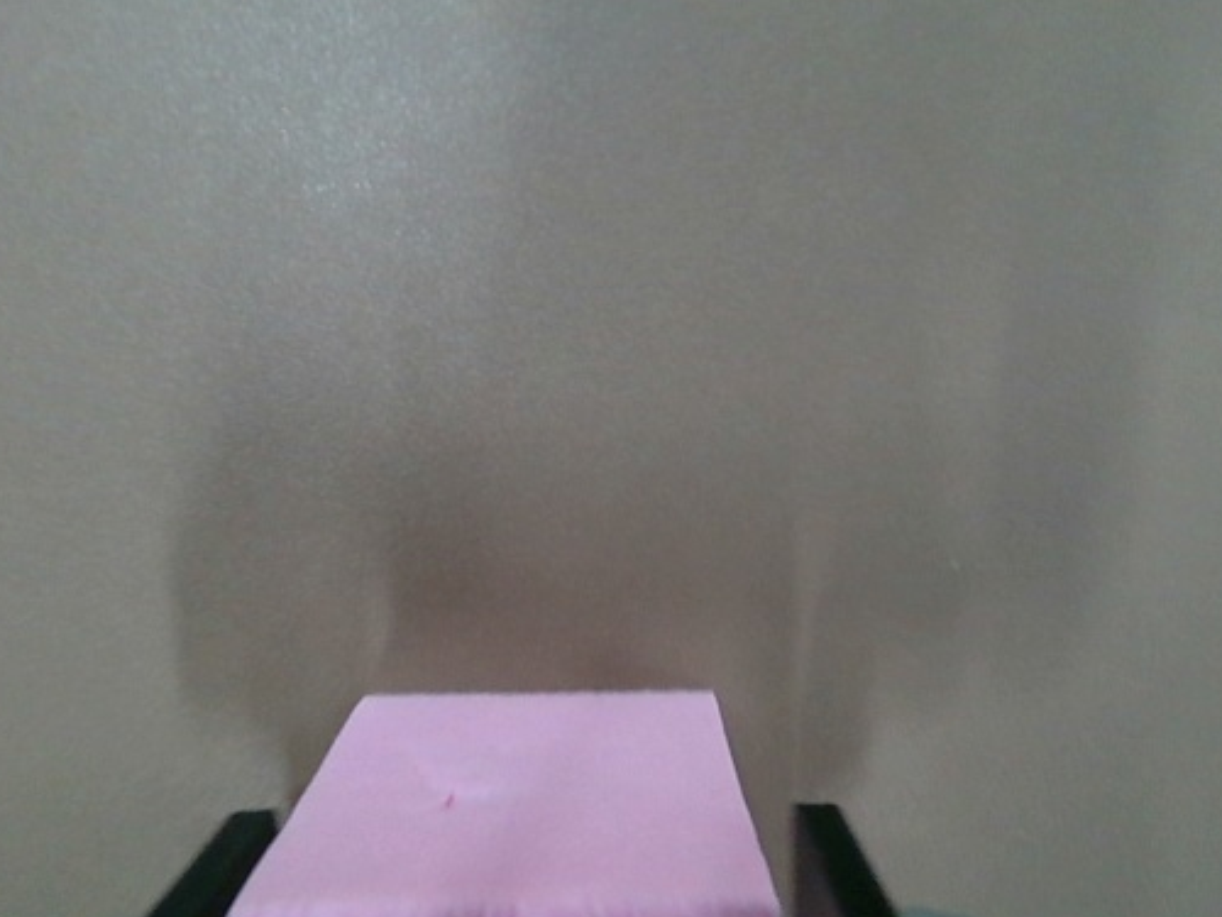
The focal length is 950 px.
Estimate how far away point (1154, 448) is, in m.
0.16
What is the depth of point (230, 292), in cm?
14.9
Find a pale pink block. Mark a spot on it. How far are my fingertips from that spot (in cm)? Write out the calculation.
Where the fingertips would meet: pixel (537, 830), depth ≈ 16.4 cm
Pale pink block: pixel (509, 879), depth ≈ 10.5 cm
Ahead = object depth - fingertip depth = 10.5 - 16.4 = -5.9 cm
Right of the fingertips ≈ 0.1 cm
Down from the fingertips ≈ -1.6 cm
Distance = sqrt(ahead^2 + right^2 + down^2) = sqrt((-5.9)^2 + 0.1^2 + (-1.6)^2) = 6.1 cm
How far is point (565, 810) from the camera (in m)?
0.12
